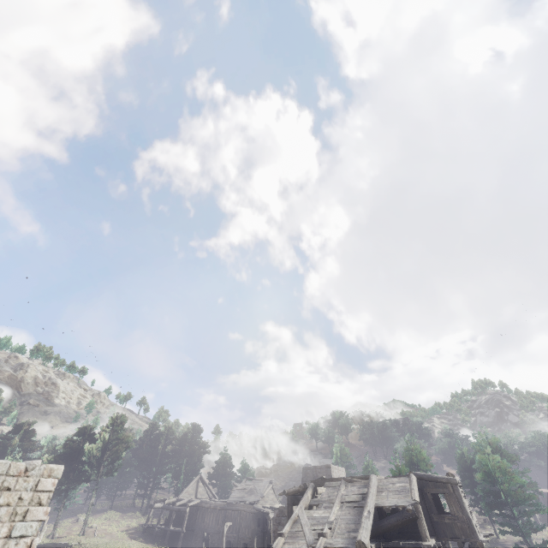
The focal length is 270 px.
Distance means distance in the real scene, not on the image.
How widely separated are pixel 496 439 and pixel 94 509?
7022 centimetres

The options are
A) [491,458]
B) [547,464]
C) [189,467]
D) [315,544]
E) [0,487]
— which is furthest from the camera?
[547,464]

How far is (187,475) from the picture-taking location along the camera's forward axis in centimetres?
5591

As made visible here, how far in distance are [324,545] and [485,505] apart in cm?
2479

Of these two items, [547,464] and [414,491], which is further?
[547,464]

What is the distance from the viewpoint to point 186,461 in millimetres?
59125

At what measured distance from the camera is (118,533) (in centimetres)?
3672

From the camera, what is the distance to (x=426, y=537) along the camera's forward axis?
14250mm

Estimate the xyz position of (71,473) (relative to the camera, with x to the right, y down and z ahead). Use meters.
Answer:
(-27.74, 27.27, 37.53)

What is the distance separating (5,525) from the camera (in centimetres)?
935

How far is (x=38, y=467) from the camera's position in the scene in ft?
34.7

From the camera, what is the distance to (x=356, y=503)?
16375 mm

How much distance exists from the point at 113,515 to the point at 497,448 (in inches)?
2370

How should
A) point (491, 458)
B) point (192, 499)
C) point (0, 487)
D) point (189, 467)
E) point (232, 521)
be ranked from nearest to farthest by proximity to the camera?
point (0, 487), point (491, 458), point (232, 521), point (192, 499), point (189, 467)

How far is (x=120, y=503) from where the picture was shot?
59875 mm

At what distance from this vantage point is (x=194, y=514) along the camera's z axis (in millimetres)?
39500

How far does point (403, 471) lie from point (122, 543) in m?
26.1

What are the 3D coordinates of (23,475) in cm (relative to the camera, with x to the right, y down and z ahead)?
(-926, 746, 1013)

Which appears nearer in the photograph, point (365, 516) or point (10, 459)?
point (365, 516)

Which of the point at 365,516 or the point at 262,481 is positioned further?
the point at 262,481

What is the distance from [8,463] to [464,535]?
22165mm

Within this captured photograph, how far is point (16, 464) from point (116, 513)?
5422 cm

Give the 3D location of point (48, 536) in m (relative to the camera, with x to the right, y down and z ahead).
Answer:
(-28.28, 32.89, 34.34)
